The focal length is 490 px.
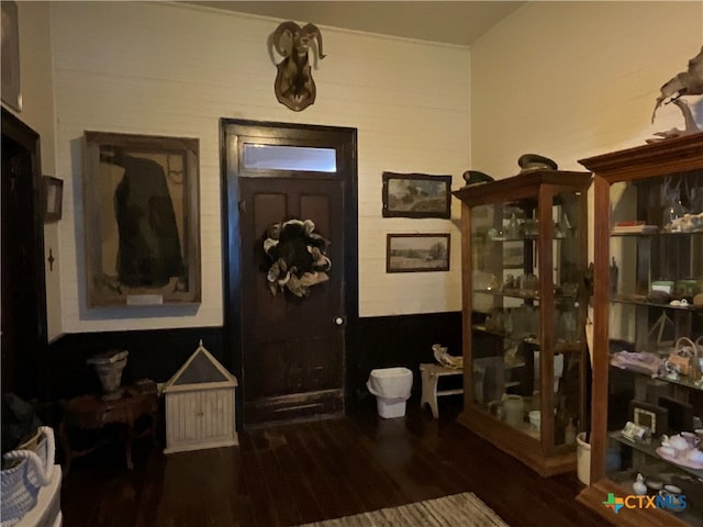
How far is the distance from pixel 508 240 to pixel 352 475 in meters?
1.97

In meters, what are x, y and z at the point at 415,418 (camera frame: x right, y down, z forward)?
(0.54, 1.31, 4.11)

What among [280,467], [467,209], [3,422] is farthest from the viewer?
[467,209]

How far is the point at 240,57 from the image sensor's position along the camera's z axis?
3.89 m

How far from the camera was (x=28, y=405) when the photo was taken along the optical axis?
2.13 metres

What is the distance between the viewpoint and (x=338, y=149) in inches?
164

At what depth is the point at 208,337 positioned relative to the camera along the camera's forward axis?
12.7 ft

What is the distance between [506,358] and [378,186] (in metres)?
1.80

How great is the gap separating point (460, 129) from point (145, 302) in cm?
314

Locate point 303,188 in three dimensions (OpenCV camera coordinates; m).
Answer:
(-0.40, -0.62, 4.05)

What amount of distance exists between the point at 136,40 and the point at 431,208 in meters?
2.74

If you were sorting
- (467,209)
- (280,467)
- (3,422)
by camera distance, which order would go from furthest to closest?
(467,209) > (280,467) > (3,422)

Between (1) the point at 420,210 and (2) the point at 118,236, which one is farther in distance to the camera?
(1) the point at 420,210

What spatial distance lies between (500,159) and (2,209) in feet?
11.9

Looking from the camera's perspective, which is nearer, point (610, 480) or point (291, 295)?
point (610, 480)

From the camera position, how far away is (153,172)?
3.65 metres

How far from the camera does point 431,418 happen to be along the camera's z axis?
13.5 feet

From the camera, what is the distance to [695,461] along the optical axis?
2.32 metres

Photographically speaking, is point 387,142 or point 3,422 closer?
point 3,422

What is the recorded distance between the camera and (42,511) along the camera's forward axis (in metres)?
1.85

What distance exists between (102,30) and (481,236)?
3.22 m

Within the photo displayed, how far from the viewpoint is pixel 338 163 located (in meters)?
4.18

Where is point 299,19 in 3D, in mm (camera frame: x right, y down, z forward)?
(-423, -1982, 3957)
